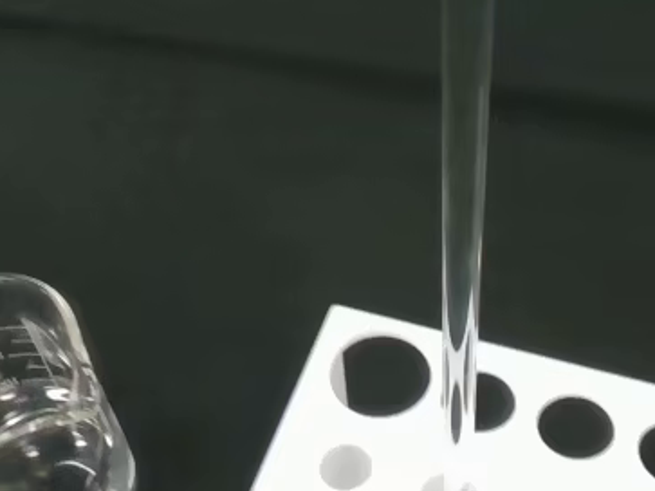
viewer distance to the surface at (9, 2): 616 mm
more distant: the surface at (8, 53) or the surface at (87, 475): the surface at (8, 53)
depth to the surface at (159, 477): 422 mm
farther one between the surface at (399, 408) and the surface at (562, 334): the surface at (562, 334)
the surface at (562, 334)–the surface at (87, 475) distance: 196 mm
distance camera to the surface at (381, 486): 316 mm
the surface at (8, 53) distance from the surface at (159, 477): 275 mm
